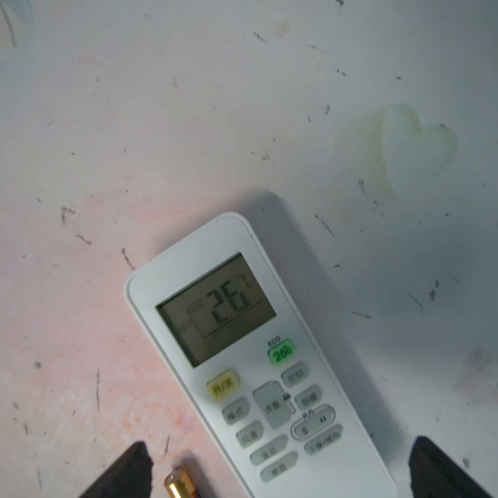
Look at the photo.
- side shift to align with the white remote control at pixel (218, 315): 20mm to the left
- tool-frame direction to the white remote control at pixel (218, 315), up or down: up
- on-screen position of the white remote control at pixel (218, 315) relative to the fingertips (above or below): above
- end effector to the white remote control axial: 38mm
